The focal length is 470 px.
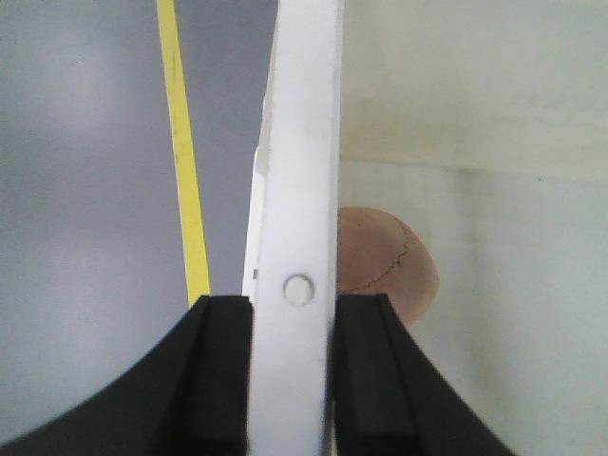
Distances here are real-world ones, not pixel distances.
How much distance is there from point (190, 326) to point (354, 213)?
0.21 m

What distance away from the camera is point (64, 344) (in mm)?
1021

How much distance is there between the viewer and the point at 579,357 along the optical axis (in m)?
0.33

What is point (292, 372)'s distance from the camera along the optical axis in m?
0.09

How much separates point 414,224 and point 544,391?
14.4 centimetres

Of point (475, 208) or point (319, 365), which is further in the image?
point (475, 208)

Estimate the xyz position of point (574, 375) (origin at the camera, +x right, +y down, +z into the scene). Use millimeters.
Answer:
(192, 115, 323)

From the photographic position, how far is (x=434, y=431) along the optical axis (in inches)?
2.78

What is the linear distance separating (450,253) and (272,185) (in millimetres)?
294

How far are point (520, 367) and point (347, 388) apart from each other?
288 millimetres

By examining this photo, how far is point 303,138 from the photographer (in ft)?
0.34

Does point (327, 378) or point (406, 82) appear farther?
point (406, 82)

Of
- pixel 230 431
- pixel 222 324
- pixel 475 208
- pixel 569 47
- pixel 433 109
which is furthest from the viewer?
pixel 475 208

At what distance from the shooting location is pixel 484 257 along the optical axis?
0.36m

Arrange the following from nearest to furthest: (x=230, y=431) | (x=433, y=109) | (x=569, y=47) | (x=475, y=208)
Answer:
(x=230, y=431)
(x=569, y=47)
(x=433, y=109)
(x=475, y=208)

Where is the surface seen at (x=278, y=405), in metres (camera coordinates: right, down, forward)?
(-0.002, 0.035, 0.084)

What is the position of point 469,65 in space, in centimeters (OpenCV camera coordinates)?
(9.6, -7.7, 25.6)

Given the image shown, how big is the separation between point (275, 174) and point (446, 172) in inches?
13.32

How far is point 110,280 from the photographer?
107.1cm

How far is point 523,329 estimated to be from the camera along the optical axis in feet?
1.09

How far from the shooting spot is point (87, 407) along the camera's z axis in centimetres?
7.2

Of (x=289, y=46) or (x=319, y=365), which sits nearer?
(x=319, y=365)

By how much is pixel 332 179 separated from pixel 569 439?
0.31 metres
